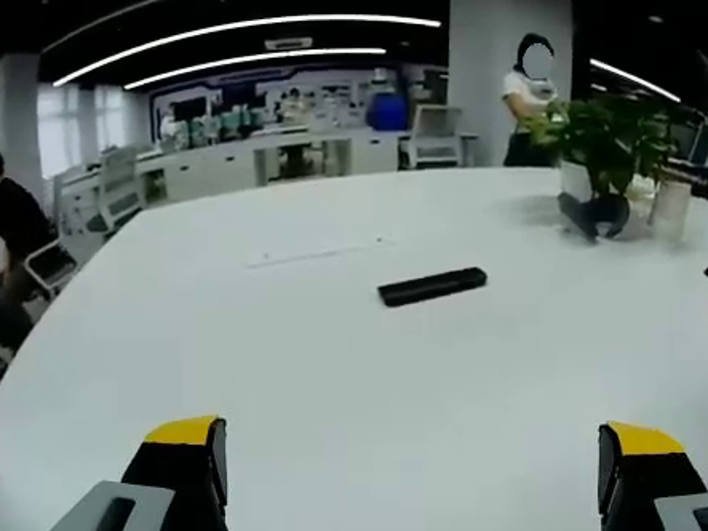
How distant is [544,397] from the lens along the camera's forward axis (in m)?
0.254

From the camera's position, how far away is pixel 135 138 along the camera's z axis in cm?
392.9

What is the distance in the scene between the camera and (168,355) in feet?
1.152

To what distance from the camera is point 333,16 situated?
317.9 cm

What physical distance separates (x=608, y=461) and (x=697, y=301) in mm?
511

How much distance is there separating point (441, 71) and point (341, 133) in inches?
123.75

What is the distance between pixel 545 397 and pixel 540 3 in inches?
123.61

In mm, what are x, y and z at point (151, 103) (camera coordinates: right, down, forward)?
(-3149, -2299, 3955)

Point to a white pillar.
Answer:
(504, 66)

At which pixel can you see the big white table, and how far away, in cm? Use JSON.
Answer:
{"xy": [368, 389], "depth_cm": 29.7}

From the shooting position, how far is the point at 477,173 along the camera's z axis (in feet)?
3.540

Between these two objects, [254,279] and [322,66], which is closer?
[254,279]

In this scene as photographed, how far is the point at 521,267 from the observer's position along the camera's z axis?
468mm

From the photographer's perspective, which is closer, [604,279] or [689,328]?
[689,328]

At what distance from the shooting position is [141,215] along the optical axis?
93.3cm

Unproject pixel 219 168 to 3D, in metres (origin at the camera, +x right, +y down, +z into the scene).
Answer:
(-1.010, -0.686, 2.285)

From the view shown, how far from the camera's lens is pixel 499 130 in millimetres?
2347

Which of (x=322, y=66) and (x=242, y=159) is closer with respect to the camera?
(x=242, y=159)

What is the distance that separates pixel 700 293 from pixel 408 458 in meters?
0.529
